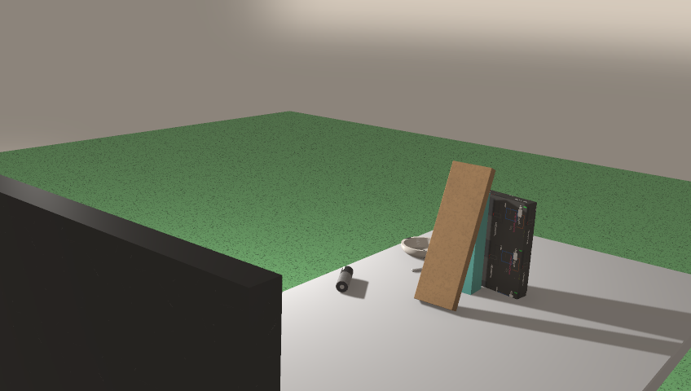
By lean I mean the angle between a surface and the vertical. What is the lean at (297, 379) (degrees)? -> About 90 deg
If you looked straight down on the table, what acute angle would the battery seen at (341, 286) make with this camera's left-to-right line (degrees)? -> About 83 deg
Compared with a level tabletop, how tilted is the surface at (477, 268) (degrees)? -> About 90 deg
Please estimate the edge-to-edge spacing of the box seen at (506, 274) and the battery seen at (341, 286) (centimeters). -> About 19.6 cm
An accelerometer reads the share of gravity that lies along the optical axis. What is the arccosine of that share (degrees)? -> About 75 deg
